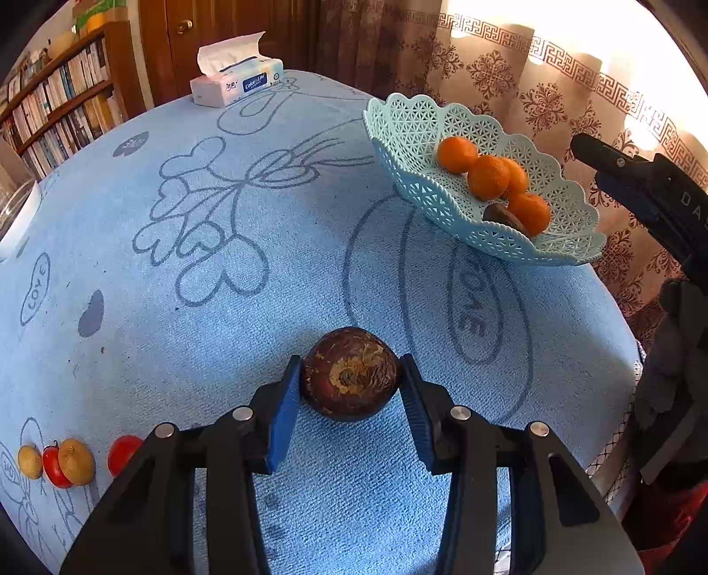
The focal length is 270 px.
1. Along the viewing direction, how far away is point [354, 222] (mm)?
184 millimeters.
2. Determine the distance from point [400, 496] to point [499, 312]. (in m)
0.120 meters.
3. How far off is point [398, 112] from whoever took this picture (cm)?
21.1 centimeters.
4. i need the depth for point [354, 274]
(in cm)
16.2 centimeters.
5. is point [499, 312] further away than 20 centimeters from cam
No.
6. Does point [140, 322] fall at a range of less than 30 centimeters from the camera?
Yes.
